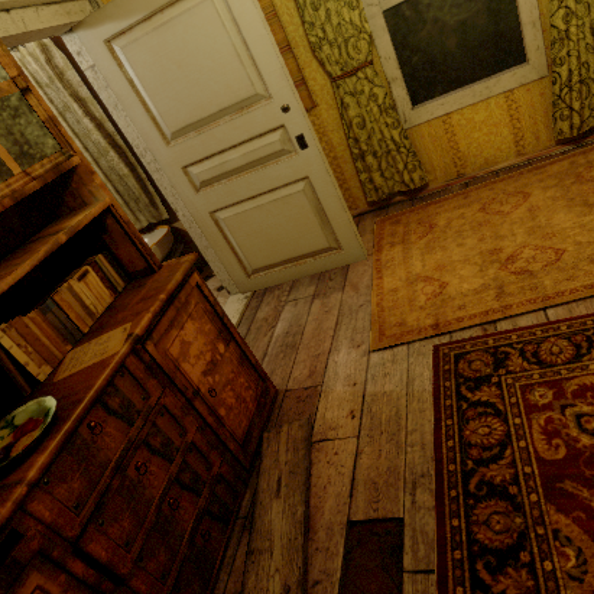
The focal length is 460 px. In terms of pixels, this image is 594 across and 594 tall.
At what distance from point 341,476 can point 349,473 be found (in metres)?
0.03

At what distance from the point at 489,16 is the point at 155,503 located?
3561 mm

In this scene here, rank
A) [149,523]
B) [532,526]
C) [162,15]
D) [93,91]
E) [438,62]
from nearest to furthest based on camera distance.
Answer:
[532,526], [149,523], [162,15], [438,62], [93,91]

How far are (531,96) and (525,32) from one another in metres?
0.43

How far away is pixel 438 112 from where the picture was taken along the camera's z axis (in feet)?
11.3

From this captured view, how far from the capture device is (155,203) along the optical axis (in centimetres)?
442

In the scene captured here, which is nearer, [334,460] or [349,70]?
[334,460]

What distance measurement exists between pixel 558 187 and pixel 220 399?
261 centimetres

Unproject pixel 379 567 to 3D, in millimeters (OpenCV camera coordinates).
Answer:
(303, 978, 1664)

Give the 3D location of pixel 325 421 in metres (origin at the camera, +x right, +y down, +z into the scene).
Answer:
(0.15, 0.62, 2.33)

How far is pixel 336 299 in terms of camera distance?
10.5ft

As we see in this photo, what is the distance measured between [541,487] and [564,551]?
0.72 ft

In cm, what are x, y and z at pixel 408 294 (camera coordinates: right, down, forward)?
(70, -2, 284)

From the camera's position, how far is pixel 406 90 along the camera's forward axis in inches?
136

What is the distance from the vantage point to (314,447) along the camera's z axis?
223 cm

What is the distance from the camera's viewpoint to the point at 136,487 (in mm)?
1665

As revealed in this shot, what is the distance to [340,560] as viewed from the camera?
1.73 m

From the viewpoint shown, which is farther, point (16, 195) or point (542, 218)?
point (542, 218)

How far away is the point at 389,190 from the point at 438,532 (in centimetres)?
282

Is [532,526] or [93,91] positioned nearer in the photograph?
[532,526]

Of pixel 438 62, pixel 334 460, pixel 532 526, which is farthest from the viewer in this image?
pixel 438 62

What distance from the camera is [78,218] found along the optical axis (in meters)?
1.93

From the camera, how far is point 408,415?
6.94 ft
